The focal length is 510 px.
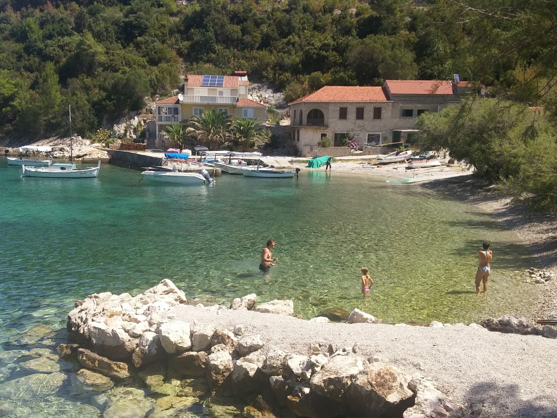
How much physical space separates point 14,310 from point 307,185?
26640mm

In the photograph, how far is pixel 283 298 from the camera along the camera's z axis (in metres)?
12.8

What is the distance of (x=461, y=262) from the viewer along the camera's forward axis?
52.8ft

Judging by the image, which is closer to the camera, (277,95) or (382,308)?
(382,308)

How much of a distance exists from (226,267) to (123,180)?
2671cm

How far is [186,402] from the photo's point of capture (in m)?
7.98

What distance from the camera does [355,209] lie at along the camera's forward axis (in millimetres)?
26213

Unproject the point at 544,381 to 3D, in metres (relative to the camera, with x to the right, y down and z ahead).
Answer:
(3.65, 2.36, 6.93)

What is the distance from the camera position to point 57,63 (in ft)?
249

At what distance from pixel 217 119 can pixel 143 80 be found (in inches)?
582

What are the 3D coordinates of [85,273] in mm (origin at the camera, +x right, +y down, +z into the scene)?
(-5521, 1855, 14713)

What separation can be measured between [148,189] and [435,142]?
1989 cm

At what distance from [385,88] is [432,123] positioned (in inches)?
835

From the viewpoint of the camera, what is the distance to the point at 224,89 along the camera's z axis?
2371 inches

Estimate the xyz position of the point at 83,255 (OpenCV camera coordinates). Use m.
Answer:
(-6.39, 1.53, 16.82)

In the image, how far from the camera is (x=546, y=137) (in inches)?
840

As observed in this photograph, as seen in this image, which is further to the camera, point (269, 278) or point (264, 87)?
point (264, 87)

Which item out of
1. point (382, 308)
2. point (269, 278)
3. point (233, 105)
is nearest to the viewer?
point (382, 308)

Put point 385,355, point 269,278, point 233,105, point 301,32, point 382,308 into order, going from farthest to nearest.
point 301,32, point 233,105, point 269,278, point 382,308, point 385,355

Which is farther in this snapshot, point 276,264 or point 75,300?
point 276,264

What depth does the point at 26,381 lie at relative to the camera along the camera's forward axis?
8.56m

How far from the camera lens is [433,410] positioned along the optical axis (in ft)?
21.7

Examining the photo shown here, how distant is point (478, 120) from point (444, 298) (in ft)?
61.1
